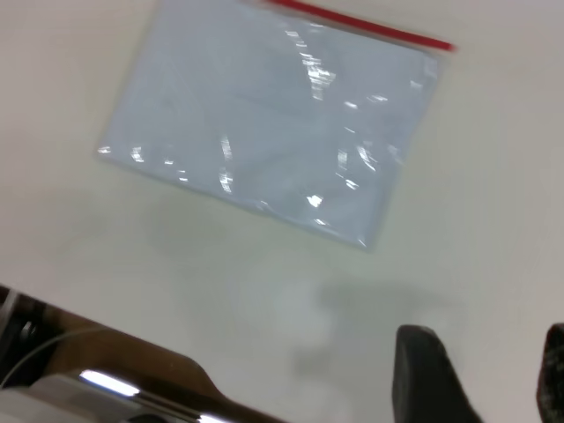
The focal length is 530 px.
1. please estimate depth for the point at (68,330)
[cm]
The point at (68,330) sits about 135.0 centimeters away.
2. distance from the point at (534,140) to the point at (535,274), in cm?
It comes to 14.0 centimeters.
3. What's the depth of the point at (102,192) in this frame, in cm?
It's 58.1 centimeters away.
